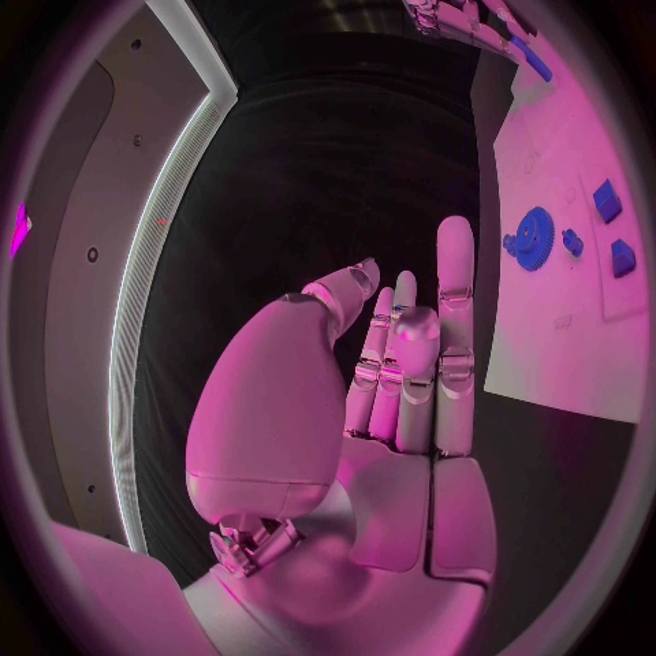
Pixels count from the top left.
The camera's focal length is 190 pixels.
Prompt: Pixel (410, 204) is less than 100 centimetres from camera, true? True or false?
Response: true

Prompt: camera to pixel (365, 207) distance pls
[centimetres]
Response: 57.9 centimetres

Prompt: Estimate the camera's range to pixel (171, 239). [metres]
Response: 0.888 metres

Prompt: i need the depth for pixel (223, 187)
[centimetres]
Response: 78.6 centimetres

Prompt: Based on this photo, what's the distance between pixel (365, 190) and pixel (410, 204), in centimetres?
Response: 16.2 centimetres

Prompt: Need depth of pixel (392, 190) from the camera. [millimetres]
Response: 558 millimetres

